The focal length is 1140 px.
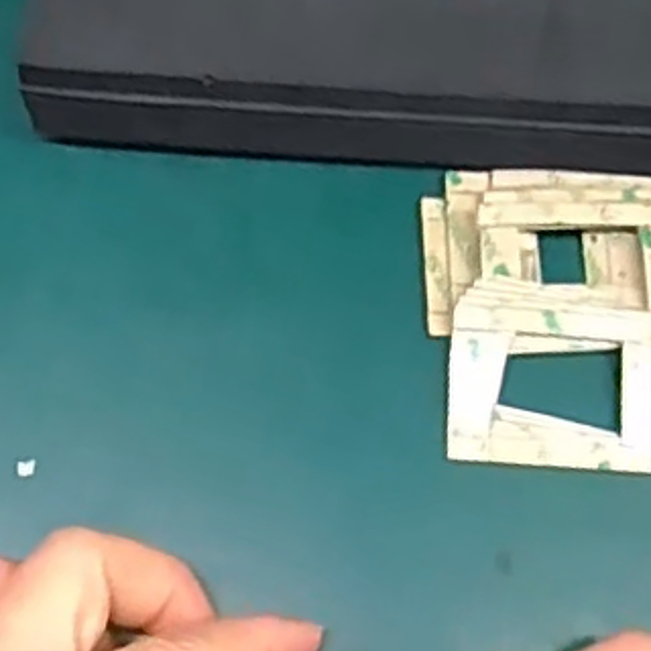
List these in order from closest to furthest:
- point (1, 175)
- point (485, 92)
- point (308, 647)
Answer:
point (308, 647), point (485, 92), point (1, 175)

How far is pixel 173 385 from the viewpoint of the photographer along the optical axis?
0.30 metres

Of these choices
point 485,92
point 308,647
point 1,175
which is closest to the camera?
point 308,647

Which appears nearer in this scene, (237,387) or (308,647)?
(308,647)

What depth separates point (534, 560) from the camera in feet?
0.93

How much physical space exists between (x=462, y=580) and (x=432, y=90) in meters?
0.12

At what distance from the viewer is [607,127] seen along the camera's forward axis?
0.29 m

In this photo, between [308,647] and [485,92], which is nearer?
[308,647]

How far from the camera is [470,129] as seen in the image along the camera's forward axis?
0.29m

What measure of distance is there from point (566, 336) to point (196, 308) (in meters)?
0.10

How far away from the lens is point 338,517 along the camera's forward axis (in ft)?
0.95

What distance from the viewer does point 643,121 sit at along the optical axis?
28.8cm

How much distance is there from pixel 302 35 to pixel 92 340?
9.7 cm

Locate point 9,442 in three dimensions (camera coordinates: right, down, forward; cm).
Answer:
(-7.9, 2.9, 29.2)

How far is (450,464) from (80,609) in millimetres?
98

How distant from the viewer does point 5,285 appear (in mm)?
310

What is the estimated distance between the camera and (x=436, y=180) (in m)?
0.31

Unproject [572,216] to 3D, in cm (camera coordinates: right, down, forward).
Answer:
(6.7, -2.9, 30.4)

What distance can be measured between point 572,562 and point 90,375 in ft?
0.43

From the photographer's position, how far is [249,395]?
297 millimetres

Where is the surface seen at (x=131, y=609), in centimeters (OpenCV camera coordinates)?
(-4.2, 6.1, 25.2)

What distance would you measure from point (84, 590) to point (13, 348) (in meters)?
0.08
